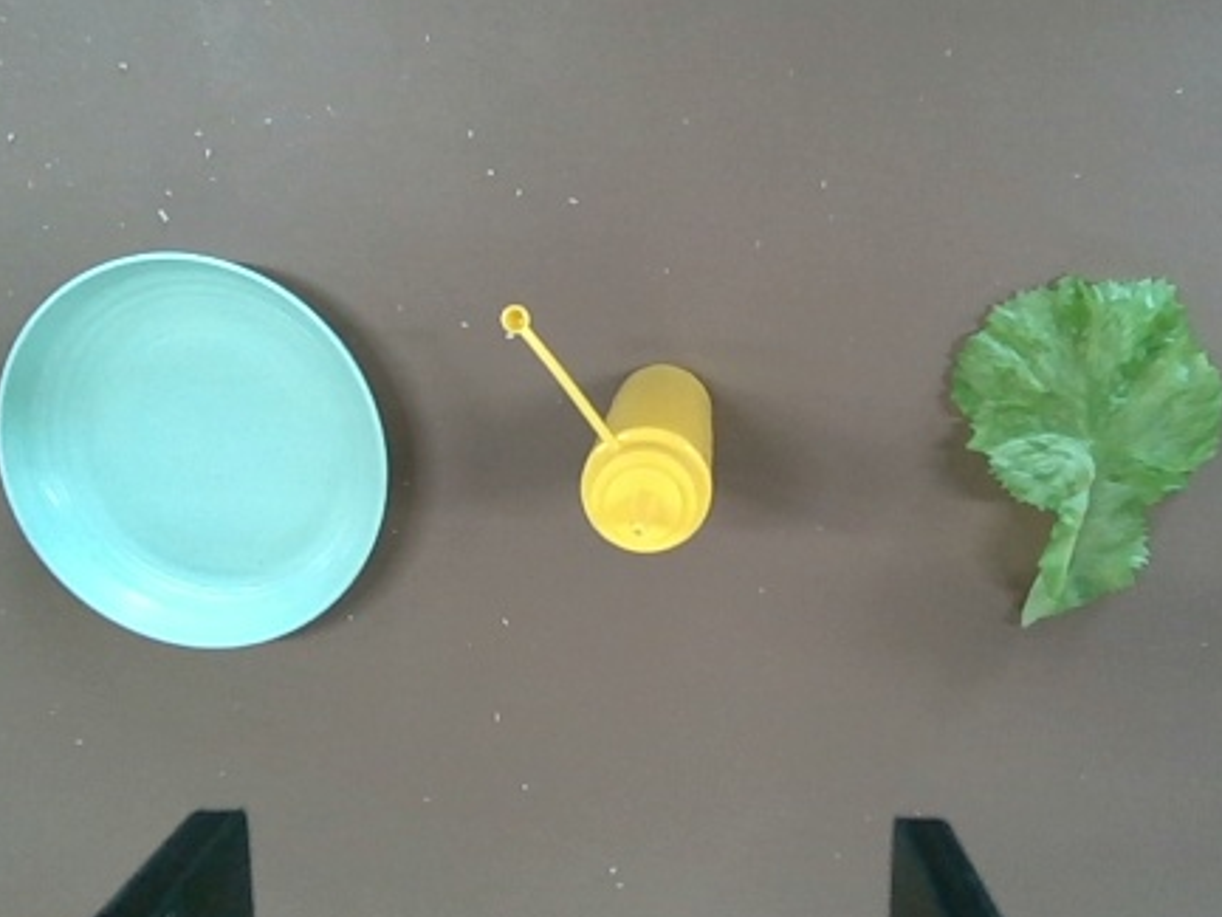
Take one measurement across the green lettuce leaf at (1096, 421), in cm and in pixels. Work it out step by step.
Actual size ≈ 14.4 cm
Endpoints: (1053, 282), (1142, 565)
Apparent size = sqrt((1142 - 1053)^2 + (565 - 282)^2) = 297 px
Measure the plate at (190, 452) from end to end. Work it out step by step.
Actual size ≈ 19.6 cm
Endpoints: (45, 305), (337, 596)
Apparent size = sqrt((337 - 45)^2 + (596 - 305)^2) = 412 px
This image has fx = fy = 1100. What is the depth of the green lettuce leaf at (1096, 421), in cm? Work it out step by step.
Depth = focal length * actual size / apparent size = 1100 * 14.4 / 297 = 53.3 cm
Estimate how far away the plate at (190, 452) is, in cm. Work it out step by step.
Depth = focal length * actual size / apparent size = 1100 * 19.6 / 412 = 52.3 cm
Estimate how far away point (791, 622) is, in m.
0.55
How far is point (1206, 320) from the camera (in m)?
0.50
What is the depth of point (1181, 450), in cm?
50.5
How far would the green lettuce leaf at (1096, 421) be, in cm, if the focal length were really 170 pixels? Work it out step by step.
Depth = focal length * actual size / apparent size = 170 * 14.4 / 297 = 8.2 cm
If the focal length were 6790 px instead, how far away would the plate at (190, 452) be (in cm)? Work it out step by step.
Depth = focal length * actual size / apparent size = 6790 * 19.6 / 412 = 323.0 cm
